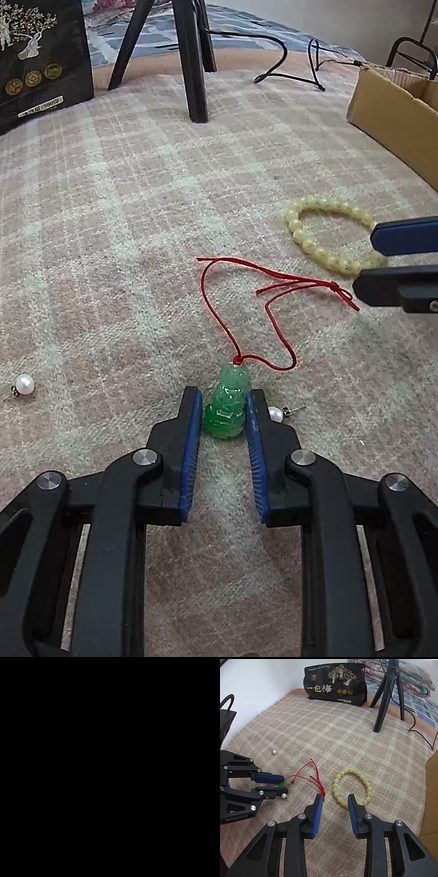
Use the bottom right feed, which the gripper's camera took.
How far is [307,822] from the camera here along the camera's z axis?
70 millimetres

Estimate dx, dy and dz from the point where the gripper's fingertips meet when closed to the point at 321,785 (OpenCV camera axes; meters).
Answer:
(-0.020, -0.014, 0.021)

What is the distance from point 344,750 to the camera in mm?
183

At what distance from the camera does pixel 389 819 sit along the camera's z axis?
0.11m

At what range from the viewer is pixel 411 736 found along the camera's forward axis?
18.9 centimetres

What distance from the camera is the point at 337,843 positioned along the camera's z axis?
10.5 cm

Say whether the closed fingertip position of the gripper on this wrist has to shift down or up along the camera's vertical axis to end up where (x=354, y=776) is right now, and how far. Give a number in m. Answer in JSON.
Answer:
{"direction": "up", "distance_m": 0.027}

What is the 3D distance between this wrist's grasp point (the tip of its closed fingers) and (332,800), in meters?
0.01

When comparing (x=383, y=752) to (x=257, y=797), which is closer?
(x=257, y=797)

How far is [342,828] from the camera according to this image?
0.12m

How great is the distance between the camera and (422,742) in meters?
0.18

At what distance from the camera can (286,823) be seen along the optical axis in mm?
68

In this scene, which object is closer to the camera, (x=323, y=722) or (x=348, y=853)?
(x=348, y=853)

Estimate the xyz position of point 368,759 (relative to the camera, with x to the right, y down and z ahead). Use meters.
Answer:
(0.068, -0.015, 0.168)

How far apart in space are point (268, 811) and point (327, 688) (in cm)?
37.5

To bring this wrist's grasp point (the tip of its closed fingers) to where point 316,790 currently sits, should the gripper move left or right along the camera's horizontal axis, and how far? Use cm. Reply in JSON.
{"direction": "left", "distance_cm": 2.7}

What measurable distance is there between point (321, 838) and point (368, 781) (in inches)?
4.14

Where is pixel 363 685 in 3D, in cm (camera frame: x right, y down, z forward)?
(9.4, -24.1, 21.6)

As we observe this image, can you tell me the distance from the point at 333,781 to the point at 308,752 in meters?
0.07

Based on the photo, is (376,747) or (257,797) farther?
(376,747)

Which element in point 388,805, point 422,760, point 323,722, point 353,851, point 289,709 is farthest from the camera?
point 289,709

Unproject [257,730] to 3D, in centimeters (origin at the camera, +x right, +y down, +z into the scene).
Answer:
(-24.1, -12.3, 26.6)

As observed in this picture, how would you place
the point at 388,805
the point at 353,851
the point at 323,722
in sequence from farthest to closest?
the point at 323,722 > the point at 388,805 > the point at 353,851

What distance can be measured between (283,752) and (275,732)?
3.71 inches

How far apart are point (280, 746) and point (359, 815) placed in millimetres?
206

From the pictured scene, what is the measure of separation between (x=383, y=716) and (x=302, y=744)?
0.19 m

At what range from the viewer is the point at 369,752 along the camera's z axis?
0.17 meters
